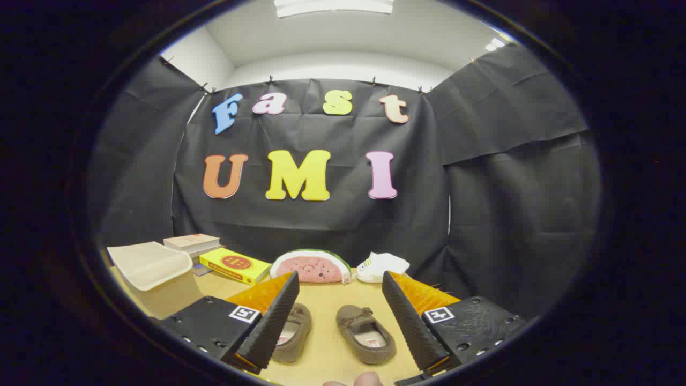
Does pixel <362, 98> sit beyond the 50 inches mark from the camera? No.
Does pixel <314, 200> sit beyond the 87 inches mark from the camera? No.
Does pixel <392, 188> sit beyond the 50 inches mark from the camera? No.
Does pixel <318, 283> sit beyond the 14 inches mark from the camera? Yes.
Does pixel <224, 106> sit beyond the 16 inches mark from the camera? Yes.
